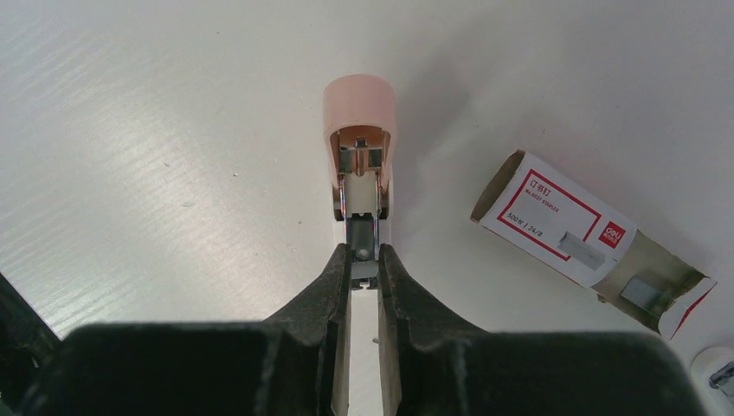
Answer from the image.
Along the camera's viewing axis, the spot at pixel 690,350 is 0.201 m out.
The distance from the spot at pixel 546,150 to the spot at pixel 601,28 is 0.059 m.
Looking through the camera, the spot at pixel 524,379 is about 0.031 m away.
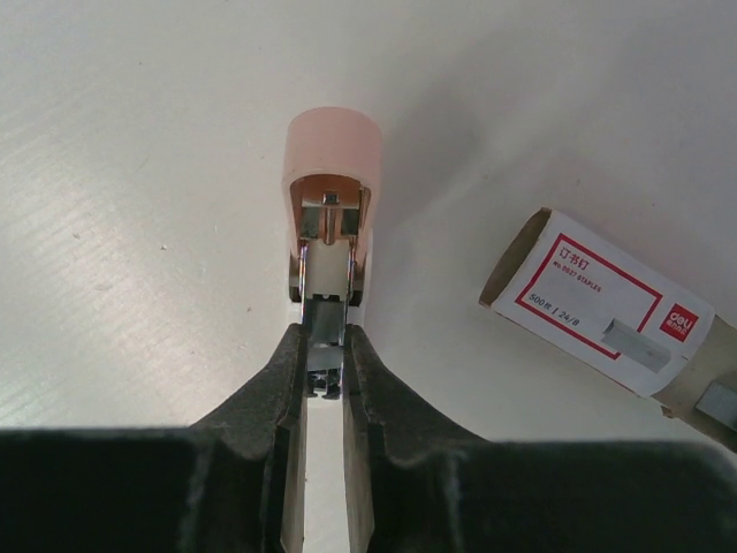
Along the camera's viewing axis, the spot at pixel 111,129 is 0.163 m out.
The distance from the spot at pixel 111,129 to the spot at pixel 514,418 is 0.178 m.
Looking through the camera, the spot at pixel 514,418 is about 0.189 m away.
